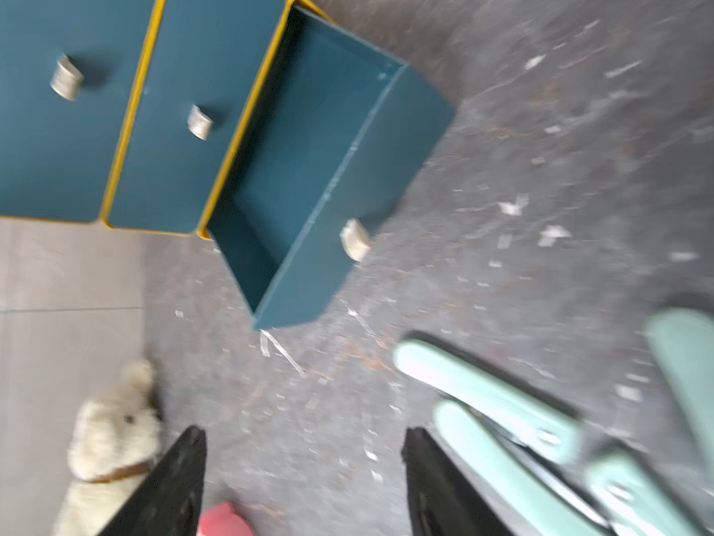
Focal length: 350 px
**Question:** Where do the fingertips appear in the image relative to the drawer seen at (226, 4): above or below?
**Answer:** below

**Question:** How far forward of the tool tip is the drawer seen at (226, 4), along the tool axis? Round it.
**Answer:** 7 in

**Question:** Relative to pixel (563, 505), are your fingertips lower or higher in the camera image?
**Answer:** higher

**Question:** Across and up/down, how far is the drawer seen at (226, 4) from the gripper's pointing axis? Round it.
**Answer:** 2 in left, then 5 in up

